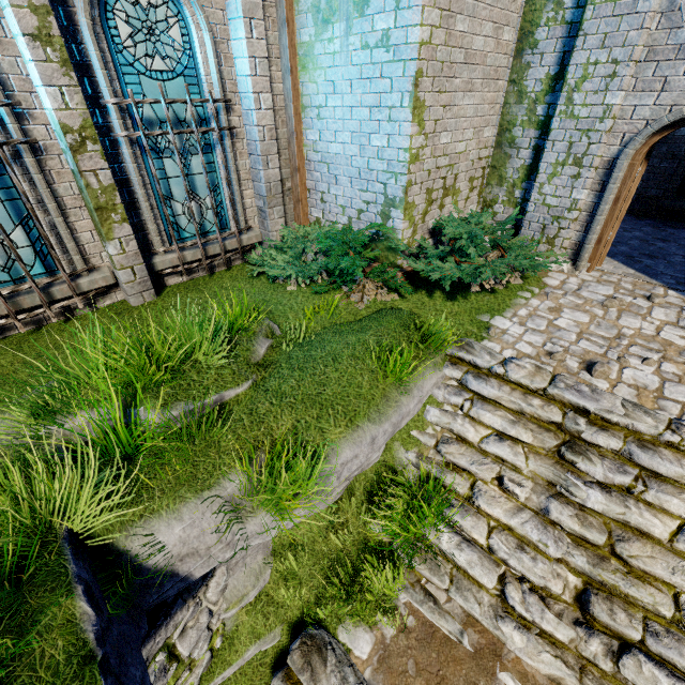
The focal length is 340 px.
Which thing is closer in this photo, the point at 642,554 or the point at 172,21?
the point at 642,554

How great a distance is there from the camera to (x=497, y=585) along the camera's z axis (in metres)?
4.16

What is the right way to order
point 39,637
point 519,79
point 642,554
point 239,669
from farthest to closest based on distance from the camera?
point 519,79
point 239,669
point 642,554
point 39,637

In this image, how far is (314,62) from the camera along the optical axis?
6.24 m

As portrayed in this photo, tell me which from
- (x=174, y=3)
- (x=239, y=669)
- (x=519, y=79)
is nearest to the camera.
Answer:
(x=239, y=669)

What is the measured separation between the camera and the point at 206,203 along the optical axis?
6699 millimetres

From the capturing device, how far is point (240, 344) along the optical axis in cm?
495

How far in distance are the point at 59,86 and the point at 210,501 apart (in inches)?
214

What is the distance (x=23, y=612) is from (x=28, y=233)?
5.07 m

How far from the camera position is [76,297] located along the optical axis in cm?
555

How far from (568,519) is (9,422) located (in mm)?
6357

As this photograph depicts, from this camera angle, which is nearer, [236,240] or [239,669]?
[239,669]

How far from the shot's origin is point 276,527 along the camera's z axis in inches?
138

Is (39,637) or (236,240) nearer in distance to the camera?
(39,637)

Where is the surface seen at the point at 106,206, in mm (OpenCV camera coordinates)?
(-3577, -2068, 5191)

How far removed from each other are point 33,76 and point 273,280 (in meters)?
4.20

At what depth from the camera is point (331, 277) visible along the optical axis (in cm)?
676

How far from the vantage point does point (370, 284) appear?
263 inches

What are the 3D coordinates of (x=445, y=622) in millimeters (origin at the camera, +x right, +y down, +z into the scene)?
(1236, 3349, 4098)

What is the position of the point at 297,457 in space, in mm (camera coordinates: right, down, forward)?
(-464, 1173, 3492)

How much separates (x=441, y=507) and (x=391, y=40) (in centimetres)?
670

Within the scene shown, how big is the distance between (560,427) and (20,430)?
20.6 ft

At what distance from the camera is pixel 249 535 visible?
352cm
